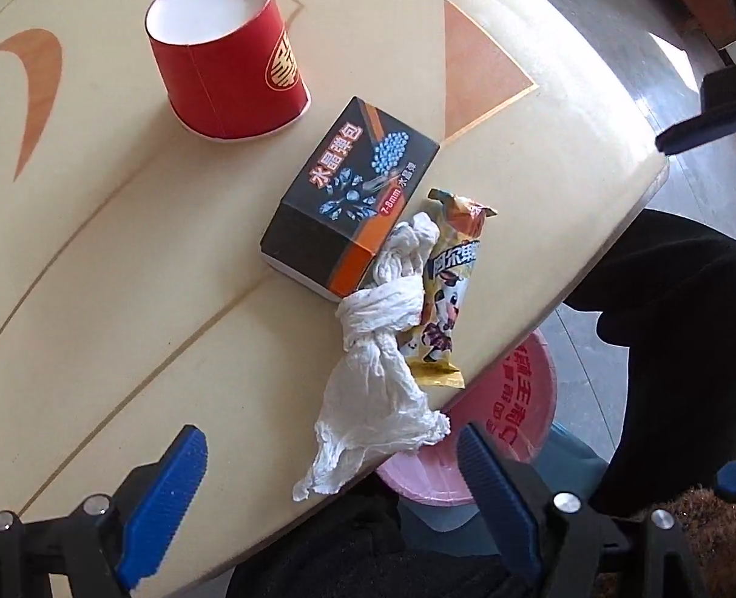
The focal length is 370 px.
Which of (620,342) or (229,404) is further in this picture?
(620,342)

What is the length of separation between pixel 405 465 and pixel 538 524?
0.416 metres

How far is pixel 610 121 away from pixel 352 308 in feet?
0.878

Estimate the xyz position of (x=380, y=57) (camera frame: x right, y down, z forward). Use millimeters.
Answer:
(11, -155, 203)

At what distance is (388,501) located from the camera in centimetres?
41.8

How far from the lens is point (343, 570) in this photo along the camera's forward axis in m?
0.269

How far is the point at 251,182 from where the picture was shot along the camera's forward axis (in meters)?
0.189

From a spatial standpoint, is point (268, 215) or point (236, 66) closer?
point (236, 66)

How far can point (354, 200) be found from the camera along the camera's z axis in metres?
0.168

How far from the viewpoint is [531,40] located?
8.84 inches

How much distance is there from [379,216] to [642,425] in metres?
0.426

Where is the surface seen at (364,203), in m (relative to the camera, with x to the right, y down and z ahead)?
(-0.001, -0.044, 0.169)

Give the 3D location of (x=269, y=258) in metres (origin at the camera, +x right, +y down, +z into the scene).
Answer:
(-0.048, -0.020, 0.178)

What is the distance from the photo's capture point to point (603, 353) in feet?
2.465

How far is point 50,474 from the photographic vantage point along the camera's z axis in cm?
16.0

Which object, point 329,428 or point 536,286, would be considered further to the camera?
point 536,286

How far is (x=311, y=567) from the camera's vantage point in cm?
26.8

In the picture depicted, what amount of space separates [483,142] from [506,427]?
0.407m

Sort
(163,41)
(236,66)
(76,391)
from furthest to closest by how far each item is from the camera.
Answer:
(76,391) > (236,66) > (163,41)

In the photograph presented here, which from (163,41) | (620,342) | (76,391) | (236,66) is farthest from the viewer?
(620,342)

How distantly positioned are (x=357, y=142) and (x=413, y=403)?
4.98 inches

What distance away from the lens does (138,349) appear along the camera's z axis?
0.578 ft

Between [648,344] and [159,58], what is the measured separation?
0.535m
